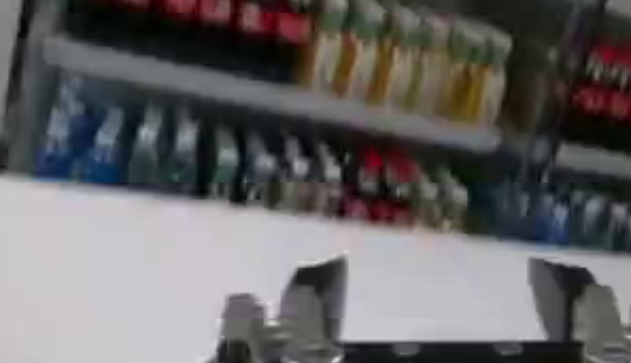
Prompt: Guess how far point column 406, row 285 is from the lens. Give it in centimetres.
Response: The camera is 55.4 centimetres from point column 406, row 285.

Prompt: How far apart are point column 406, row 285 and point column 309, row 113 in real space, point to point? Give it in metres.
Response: Close to 0.819 metres.

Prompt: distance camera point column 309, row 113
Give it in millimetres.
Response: Depth: 1341 millimetres.

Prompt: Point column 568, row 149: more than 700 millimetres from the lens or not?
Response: yes

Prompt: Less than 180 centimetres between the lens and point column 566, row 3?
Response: yes

